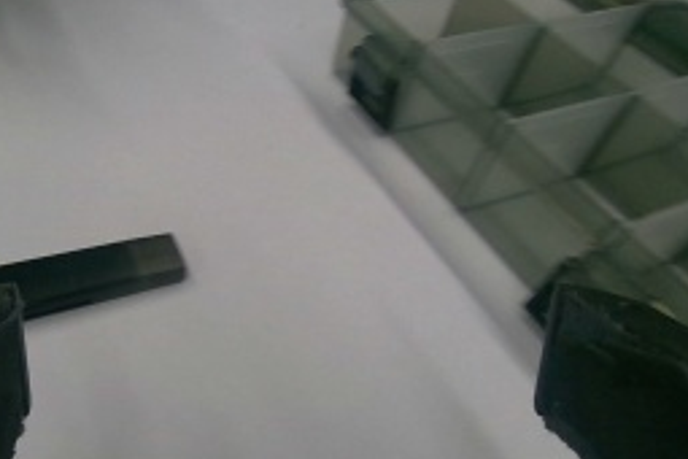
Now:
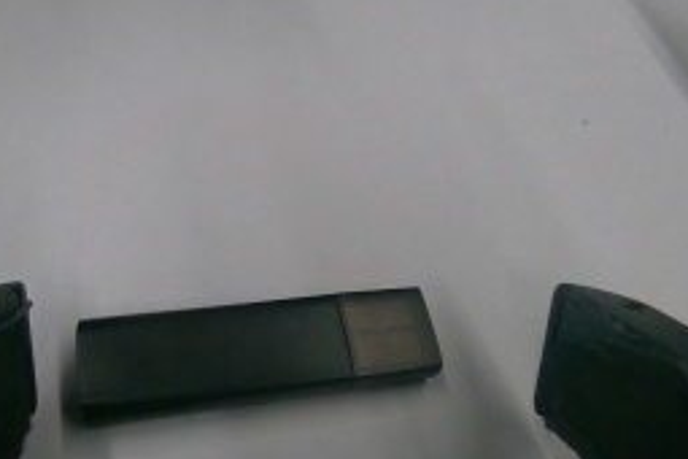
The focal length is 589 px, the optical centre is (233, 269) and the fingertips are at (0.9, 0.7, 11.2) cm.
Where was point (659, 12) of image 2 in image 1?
[307, 87]
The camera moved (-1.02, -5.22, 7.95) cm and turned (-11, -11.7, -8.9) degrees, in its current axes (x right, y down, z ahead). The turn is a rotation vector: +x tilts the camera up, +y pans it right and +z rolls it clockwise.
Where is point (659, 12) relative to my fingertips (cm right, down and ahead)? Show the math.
In image 1: (307, 87)
Lens distortion: small
Without the rotation = (307, 87) rotated by (11, 11.7, 8.9) degrees = (488, -35)
Parallax in x = 488 − 659 = -171 px
Pixels from centre = 488 − 233 = 255 px
Depth = (focal length × move right − pixels from centre × move ahead) / parallax = (589 × (-1.02) − 255 × 7.95) / (-171) = (-600.78 − 2027.25) / (-171) = -2628.03 / (-171) = 15.4 cm
Right of the camera ≈ 11.3 cm
Down from the camera ≈ -6.8 cm
Offset = (right, down, depth) − fingertips = (11.3, -6.8, 15.4) − (0.9, 0.7, 11.2) = (10.4, -7.5, 4.2) cm
Would the fingertips close on that exact spot? no
